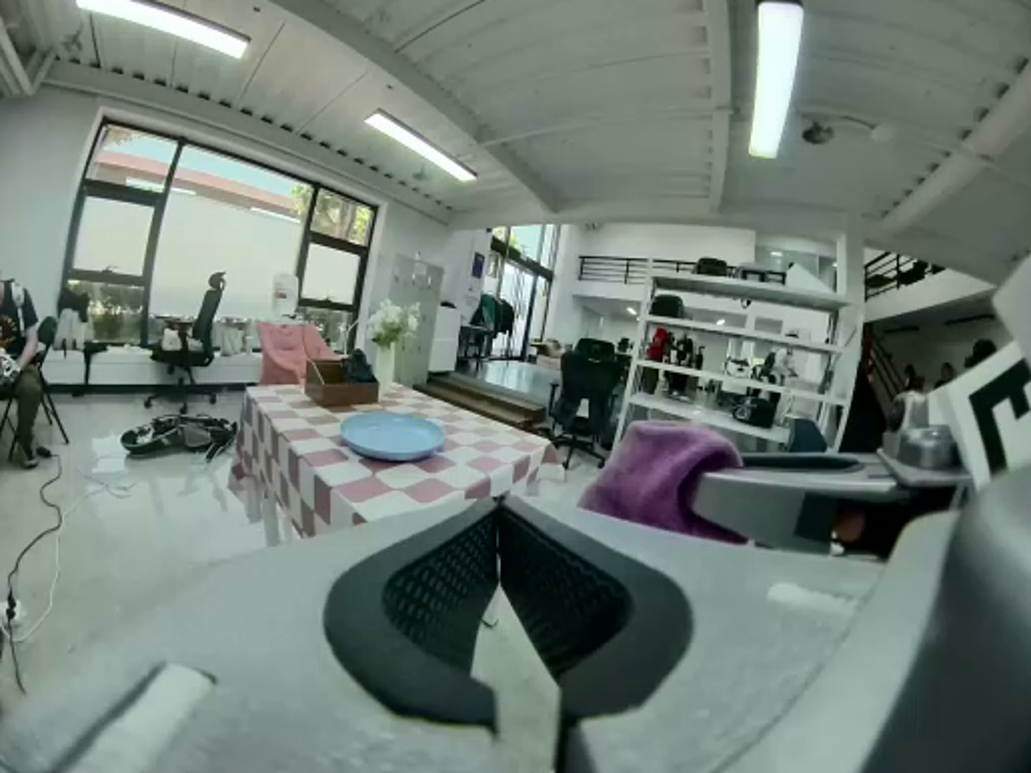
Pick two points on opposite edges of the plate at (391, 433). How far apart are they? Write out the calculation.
Physical span ≈ 23.8 cm
Edge pixels: (341, 436), (443, 436)
Span in pixels = 443 - 341 = 102 px
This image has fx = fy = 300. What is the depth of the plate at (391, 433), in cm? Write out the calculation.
Depth = focal length × physical span / span in pixels = 300 × 23.8 / 102 = 70.0 cm
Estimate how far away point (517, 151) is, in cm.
274.0
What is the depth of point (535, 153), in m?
2.736
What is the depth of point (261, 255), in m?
2.812
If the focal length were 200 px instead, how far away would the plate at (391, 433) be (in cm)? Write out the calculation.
Depth = focal length × physical span / span in pixels = 200 × 23.8 / 102 = 46.7 cm
